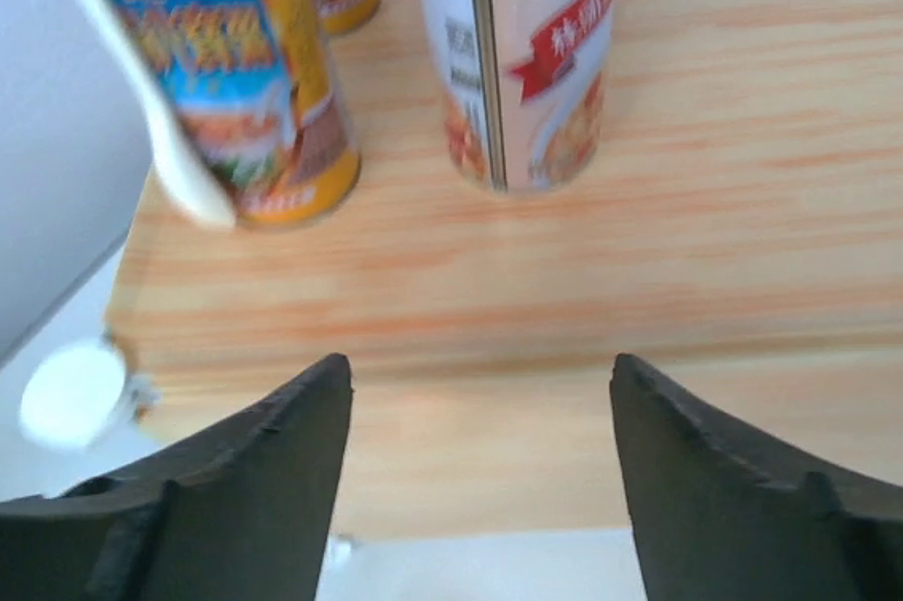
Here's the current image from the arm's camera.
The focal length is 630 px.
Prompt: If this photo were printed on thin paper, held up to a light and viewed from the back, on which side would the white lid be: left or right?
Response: right

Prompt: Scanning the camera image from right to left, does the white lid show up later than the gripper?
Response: yes

